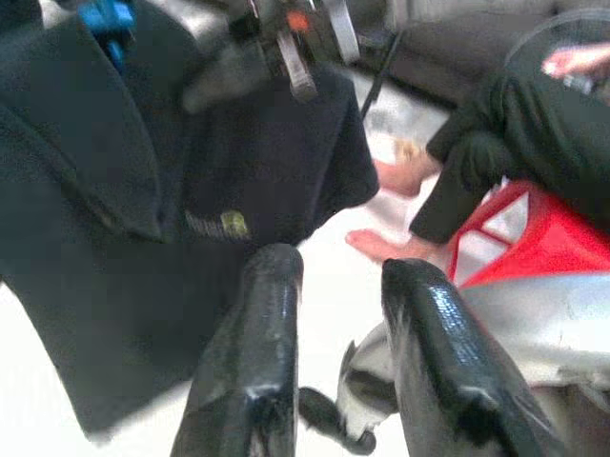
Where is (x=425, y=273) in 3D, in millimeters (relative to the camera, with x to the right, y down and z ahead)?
(24, 9, 79)

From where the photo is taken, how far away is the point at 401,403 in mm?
79

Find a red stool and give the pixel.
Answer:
(520,233)

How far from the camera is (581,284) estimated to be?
0.894 feet

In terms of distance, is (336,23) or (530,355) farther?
(530,355)

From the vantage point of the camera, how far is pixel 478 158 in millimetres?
853

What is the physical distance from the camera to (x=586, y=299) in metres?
0.264

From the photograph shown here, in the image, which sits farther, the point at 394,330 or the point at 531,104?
the point at 531,104

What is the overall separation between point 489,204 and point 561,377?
2.635 ft

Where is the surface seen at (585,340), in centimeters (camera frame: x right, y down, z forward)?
(18.6, 7.4, 25.5)

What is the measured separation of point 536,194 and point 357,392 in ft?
2.224

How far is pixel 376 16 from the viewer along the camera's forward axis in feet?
0.701

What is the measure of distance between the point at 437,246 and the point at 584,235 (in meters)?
0.304

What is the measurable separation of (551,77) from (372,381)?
77.0 cm

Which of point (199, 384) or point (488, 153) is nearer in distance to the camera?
point (199, 384)

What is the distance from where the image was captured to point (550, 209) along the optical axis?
846 millimetres

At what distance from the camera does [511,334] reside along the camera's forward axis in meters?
0.274

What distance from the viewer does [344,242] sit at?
1071 mm
